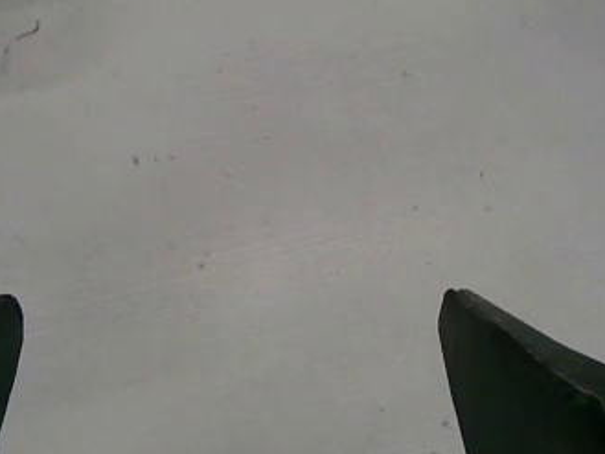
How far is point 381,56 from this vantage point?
0.404m

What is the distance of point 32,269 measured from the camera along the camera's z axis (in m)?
0.341

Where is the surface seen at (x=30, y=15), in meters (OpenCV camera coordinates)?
(-0.144, -0.112, 0.367)

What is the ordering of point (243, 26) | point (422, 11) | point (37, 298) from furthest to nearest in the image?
point (422, 11)
point (243, 26)
point (37, 298)

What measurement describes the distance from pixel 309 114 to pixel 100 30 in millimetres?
121

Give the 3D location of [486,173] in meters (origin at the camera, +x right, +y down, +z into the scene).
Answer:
(0.102, -0.030, 0.402)

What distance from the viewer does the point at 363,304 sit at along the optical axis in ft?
1.217

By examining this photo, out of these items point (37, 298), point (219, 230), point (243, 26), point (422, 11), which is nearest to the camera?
point (37, 298)

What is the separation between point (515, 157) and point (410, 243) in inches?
3.26

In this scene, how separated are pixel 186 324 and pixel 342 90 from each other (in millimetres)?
152

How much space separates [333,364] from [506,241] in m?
0.118

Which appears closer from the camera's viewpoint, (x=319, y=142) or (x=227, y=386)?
(x=227, y=386)

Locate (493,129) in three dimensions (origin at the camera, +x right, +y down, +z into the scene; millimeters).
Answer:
(108, -56, 408)

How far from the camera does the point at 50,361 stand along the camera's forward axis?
33.4cm

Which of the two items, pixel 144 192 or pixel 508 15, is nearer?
pixel 144 192

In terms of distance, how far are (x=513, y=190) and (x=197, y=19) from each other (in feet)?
0.653

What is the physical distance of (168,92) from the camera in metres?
0.374

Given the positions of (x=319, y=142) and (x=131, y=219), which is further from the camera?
(x=319, y=142)

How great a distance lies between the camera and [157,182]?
0.362 metres

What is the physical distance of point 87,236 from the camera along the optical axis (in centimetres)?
35.0

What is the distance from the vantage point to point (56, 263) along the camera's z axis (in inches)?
13.54

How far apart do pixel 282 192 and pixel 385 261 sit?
2.55 inches

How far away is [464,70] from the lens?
413mm
